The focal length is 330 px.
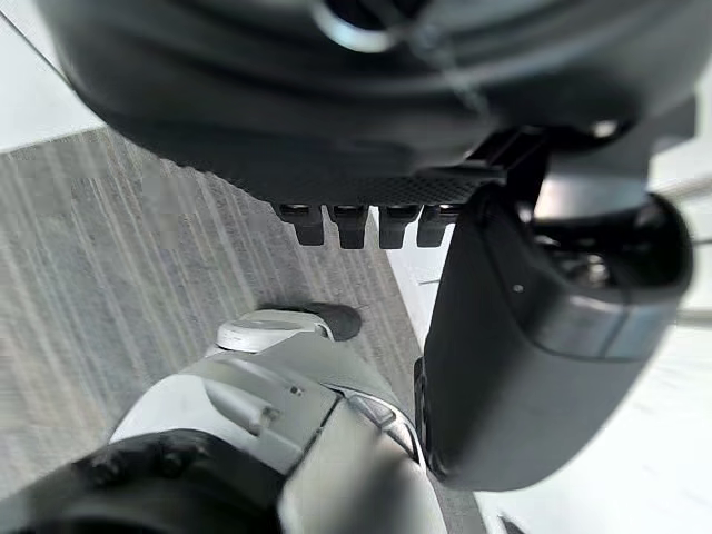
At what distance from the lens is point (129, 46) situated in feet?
0.13

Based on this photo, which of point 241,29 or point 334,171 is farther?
point 334,171

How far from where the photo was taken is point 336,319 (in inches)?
22.48

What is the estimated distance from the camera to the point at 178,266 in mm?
589

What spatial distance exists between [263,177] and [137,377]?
655 mm

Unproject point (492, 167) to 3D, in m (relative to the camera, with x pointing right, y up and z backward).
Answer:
(0.022, 0.021, -0.060)

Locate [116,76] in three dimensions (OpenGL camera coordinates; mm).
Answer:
(-34, 28, -44)

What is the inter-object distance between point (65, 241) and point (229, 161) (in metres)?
0.69

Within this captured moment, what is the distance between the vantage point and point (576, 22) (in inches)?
1.39

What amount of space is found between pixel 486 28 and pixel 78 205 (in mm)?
735

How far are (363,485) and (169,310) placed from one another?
60.2 cm

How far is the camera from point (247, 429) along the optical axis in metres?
0.09

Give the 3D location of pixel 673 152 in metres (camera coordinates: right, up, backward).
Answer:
(0.153, 0.067, -0.166)

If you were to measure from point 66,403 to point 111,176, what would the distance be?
0.39 m

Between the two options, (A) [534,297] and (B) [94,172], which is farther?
(B) [94,172]

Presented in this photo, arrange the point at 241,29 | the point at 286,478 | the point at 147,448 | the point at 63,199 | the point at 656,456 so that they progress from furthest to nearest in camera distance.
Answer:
the point at 63,199 > the point at 656,456 > the point at 286,478 > the point at 147,448 > the point at 241,29

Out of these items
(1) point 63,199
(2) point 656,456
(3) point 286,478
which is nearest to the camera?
(3) point 286,478

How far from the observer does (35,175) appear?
54.7 cm

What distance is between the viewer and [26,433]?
1.759ft

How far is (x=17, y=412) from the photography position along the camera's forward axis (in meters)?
0.53

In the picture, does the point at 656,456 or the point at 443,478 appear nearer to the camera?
the point at 443,478

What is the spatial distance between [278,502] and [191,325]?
0.59 metres

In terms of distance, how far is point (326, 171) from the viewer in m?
0.06
